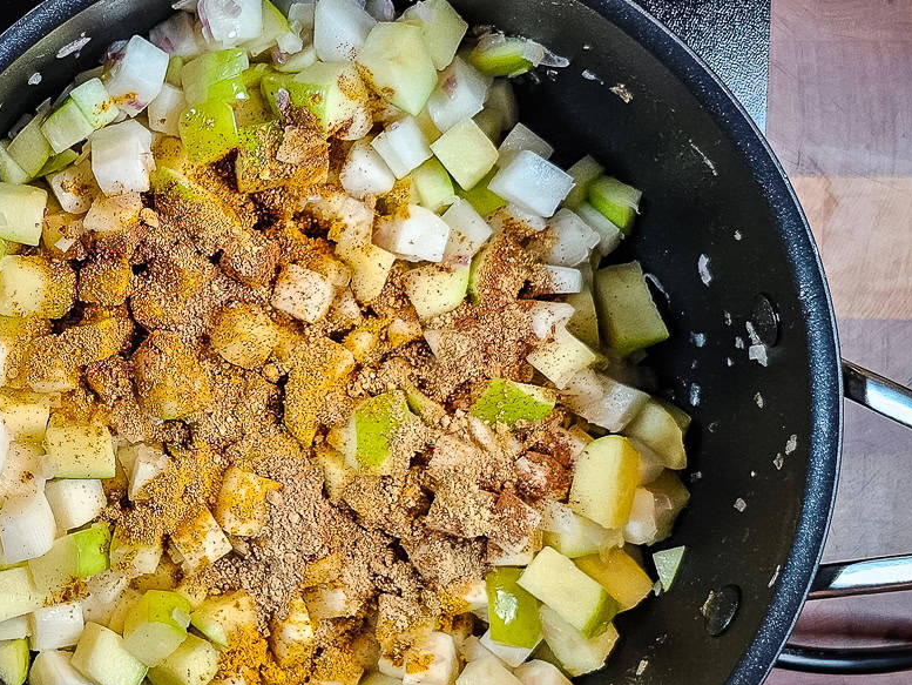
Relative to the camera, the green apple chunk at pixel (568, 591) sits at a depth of 376 mm.
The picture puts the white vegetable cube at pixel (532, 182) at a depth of 378 mm.
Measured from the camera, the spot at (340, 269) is 380 mm away.
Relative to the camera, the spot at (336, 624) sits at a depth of 392 mm.
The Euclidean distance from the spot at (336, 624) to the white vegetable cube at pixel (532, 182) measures 134 mm.
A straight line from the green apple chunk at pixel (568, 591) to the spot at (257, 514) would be 86 mm long.
